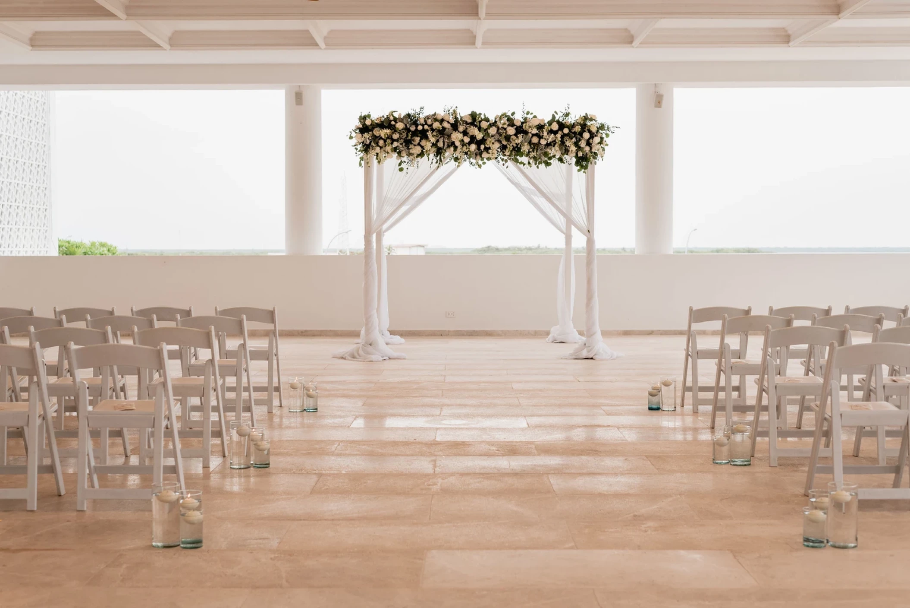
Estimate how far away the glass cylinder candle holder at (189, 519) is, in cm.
307.8
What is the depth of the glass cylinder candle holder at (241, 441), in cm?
432.8
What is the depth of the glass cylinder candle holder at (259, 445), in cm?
429.7
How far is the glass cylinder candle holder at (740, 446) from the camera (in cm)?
435.2
